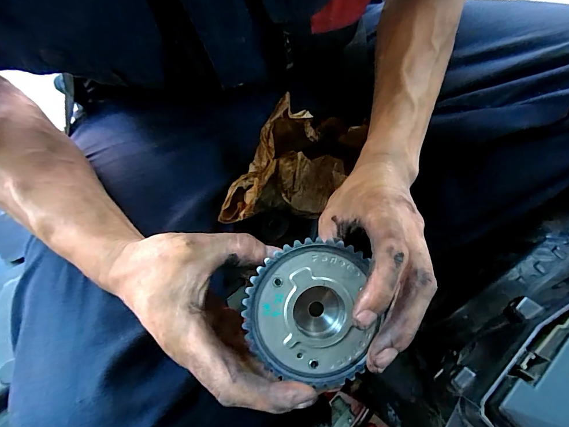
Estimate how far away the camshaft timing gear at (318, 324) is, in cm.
21.4
